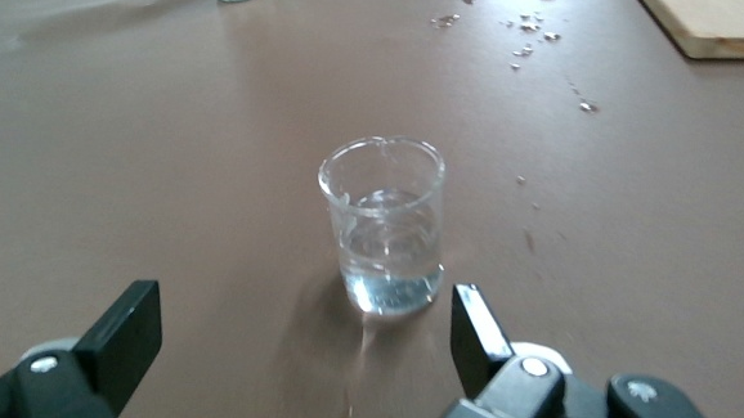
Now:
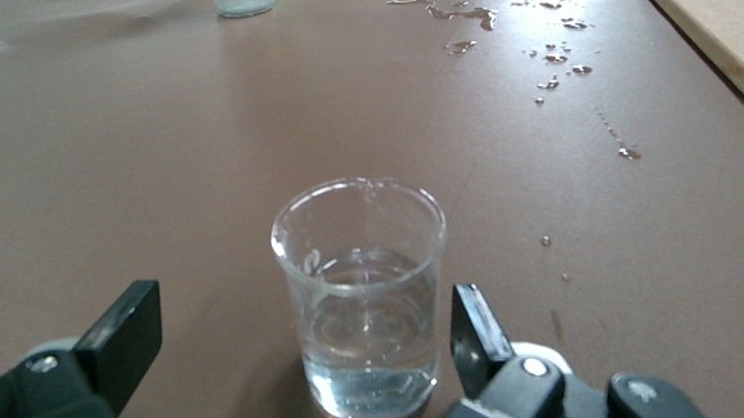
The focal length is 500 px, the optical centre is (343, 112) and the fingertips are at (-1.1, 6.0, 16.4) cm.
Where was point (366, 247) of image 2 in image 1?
[384, 189]
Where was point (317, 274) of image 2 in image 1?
[354, 204]
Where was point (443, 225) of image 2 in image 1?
[441, 168]
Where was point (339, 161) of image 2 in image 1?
[345, 131]
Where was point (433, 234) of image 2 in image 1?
[434, 174]
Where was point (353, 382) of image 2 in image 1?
[380, 283]
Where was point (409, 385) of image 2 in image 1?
[419, 286]
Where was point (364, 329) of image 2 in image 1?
[386, 246]
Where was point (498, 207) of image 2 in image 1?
[483, 157]
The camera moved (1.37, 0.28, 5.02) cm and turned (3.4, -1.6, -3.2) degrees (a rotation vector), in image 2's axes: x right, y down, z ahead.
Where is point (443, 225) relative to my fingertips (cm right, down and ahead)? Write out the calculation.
Match in image 1: (441, 168)
Lens distortion: small, but the shift is too small to rely on once the turn is undone
Depth ≈ 21.4 cm
Right of the camera = (x - centre x) × depth / focal length = (443 - 343) × 21.4 / 500 = 4.3 cm
Down from the camera = (y - centre y) × depth / focal length = (225 - 112) × 21.4 / 500 = 4.8 cm
Offset = (right, down, depth) - fingertips = (4.3, 4.8, 21.4) - (-1.1, 6.0, 16.4) = (5.4, -1.2, 5.0) cm
Between the fingers? no
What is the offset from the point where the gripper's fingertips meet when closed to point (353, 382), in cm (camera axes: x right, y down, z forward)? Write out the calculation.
Match in image 1: (380, 283)
Lens distortion: small
Without the rotation = (380, 283) rotated by (-3.4, 1.6, 3.2) degrees = (384, 320)
Shift in y = 320 - 382 = -62 px
Pixels from centre = 320 - 112 = 208 px
Depth = (focal length × move down - pixels from centre × move ahead) / shift = (500 × 0.28 - 208 × 5.02) / (-62) = (140 - 1044.16) / (-62) = -904.16 / (-62) = 14.6 cm
Right of the camera = (x - centre x) × depth / focal length = (353 - 343) × 14.6 / 500 = 0.3 cm
Down from the camera = (y - centre y) × depth / focal length = (382 - 112) × 14.6 / 500 = 7.9 cm
Offset = (right, down, depth) - fingertips = (0.3, 7.9, 14.6) - (-1.1, 6.0, 16.4) = (1.4, 1.9, -1.8) cm
Between the fingers? maybe
